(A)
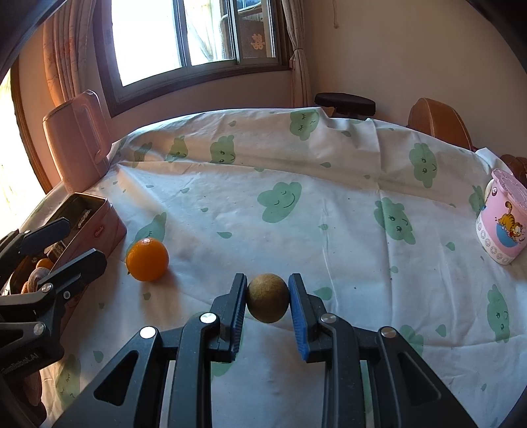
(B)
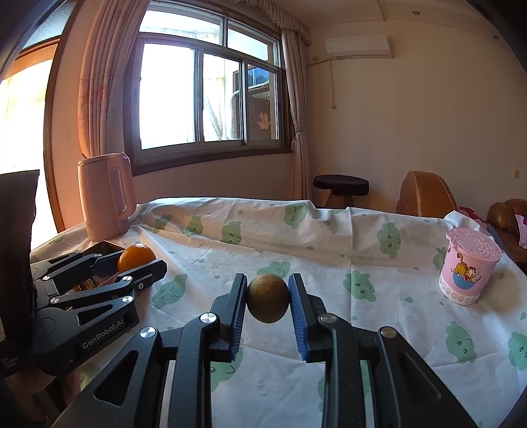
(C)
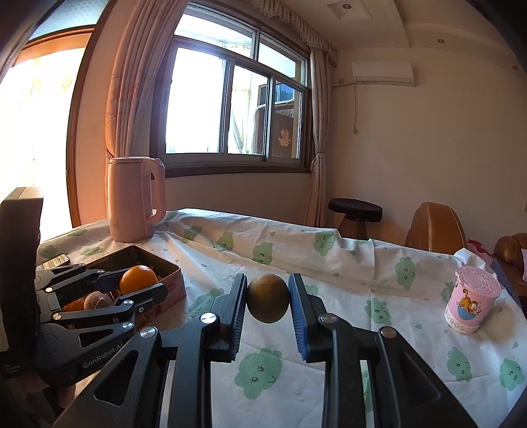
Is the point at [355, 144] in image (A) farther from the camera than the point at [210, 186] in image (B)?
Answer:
No
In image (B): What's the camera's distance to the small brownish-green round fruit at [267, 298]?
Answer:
4.1 inches
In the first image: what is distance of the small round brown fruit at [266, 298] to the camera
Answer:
4.0 inches
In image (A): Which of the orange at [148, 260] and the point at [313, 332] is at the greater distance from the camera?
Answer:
The orange at [148, 260]
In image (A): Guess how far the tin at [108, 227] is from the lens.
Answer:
6.9 inches
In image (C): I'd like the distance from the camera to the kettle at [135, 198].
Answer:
16.7 inches
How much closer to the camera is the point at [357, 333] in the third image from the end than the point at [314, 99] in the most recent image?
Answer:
73.7 inches
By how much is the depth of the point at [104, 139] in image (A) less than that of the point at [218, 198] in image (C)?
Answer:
48.0 inches
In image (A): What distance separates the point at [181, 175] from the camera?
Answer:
10.6 inches
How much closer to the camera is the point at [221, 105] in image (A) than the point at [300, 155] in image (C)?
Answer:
36.3 inches
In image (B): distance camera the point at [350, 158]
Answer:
85.3 inches
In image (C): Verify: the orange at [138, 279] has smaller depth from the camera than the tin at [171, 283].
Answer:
Yes
